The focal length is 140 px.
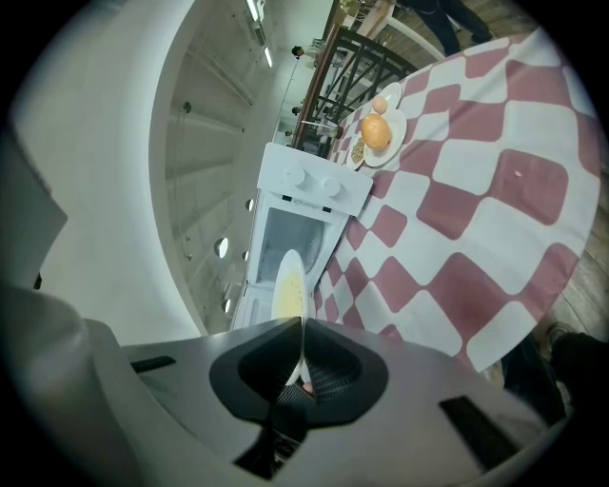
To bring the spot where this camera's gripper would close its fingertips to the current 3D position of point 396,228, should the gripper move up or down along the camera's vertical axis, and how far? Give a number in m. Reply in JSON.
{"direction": "up", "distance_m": 0.083}

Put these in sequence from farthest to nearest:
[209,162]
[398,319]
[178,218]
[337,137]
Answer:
[209,162]
[178,218]
[337,137]
[398,319]

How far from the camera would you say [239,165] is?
4.207 metres

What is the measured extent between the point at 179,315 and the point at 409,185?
331.2 cm

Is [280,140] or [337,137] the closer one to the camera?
[337,137]

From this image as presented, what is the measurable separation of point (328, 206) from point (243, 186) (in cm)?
514.4

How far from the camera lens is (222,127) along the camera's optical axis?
2.743 meters

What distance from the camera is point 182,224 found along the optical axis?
2623 mm

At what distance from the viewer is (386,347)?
5.6cm

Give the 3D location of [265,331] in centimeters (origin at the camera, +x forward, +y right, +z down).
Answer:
(7.6, -2.1, 5.0)

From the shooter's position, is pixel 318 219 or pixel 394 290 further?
pixel 318 219

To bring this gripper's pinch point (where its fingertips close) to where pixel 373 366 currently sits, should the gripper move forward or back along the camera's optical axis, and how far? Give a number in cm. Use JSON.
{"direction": "back", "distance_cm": 6.1}

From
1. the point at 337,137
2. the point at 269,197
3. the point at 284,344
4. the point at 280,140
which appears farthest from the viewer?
the point at 280,140

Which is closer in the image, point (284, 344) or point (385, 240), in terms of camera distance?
point (284, 344)

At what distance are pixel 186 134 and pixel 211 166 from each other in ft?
4.294

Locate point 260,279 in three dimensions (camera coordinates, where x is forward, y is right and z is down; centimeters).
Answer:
(50.5, -14.8, 12.0)

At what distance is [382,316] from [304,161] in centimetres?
31.3

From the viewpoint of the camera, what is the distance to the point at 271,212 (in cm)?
37.2

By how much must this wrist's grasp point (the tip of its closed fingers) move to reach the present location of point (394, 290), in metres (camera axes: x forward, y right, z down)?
(0.090, 0.154, 0.017)

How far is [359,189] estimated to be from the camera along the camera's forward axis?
0.953 ft

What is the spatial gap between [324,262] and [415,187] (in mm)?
316

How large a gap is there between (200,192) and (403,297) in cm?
414.1

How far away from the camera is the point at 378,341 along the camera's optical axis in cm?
6.2

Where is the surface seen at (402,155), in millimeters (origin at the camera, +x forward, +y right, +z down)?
(214, 197, -175)

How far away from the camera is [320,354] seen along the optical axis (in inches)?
3.22

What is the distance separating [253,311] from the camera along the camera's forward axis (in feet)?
1.353

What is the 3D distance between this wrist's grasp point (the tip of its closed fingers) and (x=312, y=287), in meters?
0.409
